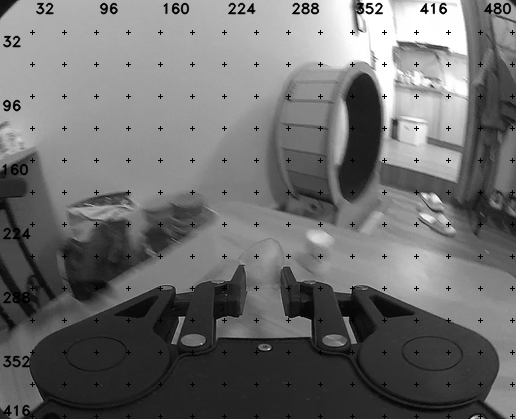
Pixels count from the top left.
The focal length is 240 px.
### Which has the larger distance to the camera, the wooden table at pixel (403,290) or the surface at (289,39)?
The surface at (289,39) sits farther back.

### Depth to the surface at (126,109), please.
Close to 65.5 centimetres.

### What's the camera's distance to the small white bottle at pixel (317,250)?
Roughly 27.0 centimetres.

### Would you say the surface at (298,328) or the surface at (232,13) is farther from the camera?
The surface at (232,13) lies farther out.

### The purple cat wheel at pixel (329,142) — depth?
89.5 centimetres or so.

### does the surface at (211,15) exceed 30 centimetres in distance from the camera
Yes.

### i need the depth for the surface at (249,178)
Its depth is about 117.6 centimetres.

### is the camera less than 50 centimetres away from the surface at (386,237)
No.

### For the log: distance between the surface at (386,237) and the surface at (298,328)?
Around 115.6 centimetres, point to point.

